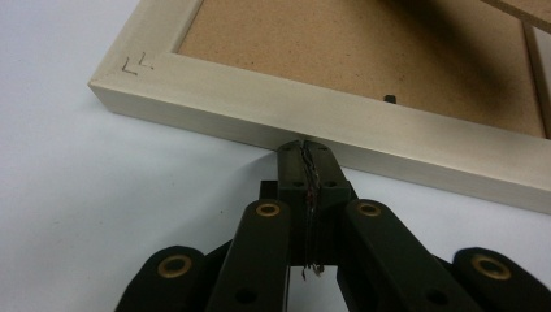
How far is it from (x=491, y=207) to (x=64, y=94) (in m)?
0.25

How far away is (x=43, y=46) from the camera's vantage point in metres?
0.18

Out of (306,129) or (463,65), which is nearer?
(306,129)

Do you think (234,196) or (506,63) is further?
(506,63)

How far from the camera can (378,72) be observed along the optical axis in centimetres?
18.2

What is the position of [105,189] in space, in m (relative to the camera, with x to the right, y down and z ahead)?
(-0.087, 0.017, 0.143)

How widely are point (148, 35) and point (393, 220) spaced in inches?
5.99

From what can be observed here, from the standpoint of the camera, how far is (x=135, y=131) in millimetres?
156

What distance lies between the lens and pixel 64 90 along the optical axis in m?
0.16

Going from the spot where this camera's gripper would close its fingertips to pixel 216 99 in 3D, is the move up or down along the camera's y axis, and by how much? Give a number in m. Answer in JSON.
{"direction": "up", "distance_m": 0.034}

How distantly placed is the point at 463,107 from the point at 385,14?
0.09 meters

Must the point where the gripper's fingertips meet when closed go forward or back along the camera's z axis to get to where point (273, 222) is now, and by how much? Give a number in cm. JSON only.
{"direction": "back", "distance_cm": 4.5}

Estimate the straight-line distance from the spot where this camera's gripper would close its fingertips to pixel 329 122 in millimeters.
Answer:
31

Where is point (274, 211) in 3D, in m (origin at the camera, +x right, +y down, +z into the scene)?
(0.000, 0.014, 0.073)

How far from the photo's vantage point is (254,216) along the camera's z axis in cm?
7.1

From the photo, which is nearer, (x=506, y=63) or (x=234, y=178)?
(x=234, y=178)

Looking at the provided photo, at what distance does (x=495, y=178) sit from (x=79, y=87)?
0.22 metres

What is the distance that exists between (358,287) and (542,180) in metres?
0.12

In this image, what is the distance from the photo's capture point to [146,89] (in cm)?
13.4

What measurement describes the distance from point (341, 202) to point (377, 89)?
120 millimetres

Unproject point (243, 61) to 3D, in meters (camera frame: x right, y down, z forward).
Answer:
(-0.020, -0.058, 0.173)

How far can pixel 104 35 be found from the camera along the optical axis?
0.597 ft

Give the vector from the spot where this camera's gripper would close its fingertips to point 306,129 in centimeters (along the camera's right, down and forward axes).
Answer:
(0.4, -1.9, 1.2)

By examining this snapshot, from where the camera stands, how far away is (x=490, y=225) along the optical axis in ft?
0.47

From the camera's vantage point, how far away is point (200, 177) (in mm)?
149
